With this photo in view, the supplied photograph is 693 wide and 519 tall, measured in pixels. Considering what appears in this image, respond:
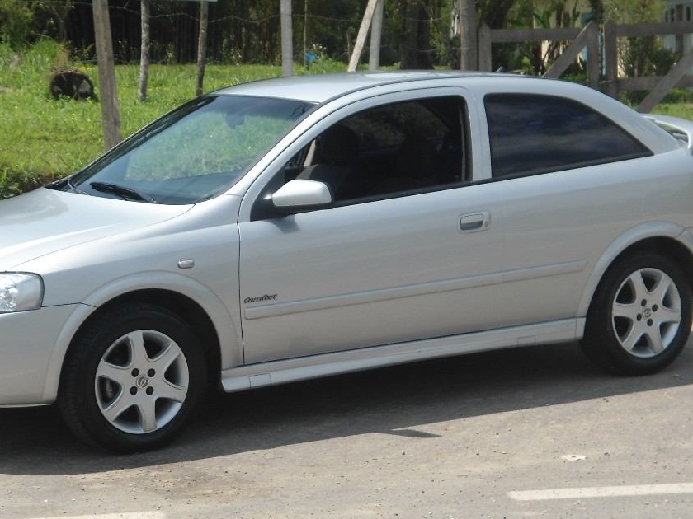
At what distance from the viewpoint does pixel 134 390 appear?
590 cm

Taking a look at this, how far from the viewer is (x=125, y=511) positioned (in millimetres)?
5194

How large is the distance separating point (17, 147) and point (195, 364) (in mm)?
6845

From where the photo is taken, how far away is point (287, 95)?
6888mm

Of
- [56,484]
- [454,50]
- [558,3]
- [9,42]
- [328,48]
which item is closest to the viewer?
[56,484]

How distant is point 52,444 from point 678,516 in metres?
2.82

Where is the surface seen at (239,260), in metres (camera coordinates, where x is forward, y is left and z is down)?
(6.08, 0.48, 0.01)

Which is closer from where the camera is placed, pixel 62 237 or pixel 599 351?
pixel 62 237

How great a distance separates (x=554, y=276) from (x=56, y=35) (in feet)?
79.2

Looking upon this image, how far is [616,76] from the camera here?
57.2 feet

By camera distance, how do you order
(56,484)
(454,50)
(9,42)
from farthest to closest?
1. (454,50)
2. (9,42)
3. (56,484)

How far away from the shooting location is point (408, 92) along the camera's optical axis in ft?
22.5

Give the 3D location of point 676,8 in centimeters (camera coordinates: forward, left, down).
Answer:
(3469, -840, -639)

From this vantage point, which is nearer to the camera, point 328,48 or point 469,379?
point 469,379

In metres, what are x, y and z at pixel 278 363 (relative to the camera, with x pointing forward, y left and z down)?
(6.28, 0.32, 0.49)

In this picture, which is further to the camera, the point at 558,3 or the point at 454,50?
the point at 558,3

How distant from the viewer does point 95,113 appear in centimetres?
1516

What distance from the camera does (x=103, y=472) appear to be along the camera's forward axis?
18.9 ft

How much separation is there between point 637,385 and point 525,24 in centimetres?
2843

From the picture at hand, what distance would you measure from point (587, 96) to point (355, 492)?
2927 mm

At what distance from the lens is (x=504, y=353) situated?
8.09m

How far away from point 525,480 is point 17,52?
1628 cm

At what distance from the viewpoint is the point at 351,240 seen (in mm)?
6356
